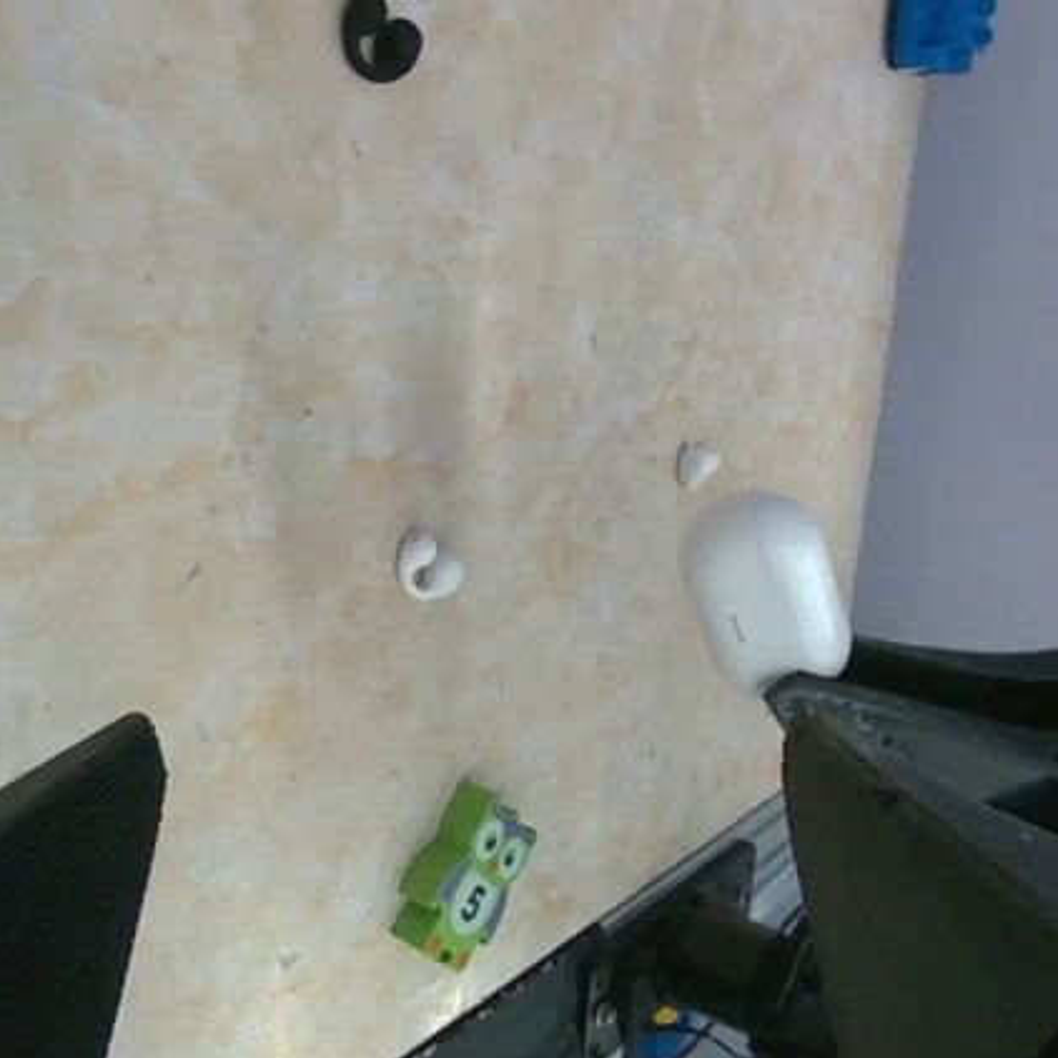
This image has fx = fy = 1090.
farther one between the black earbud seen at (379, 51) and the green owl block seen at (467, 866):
green owl block
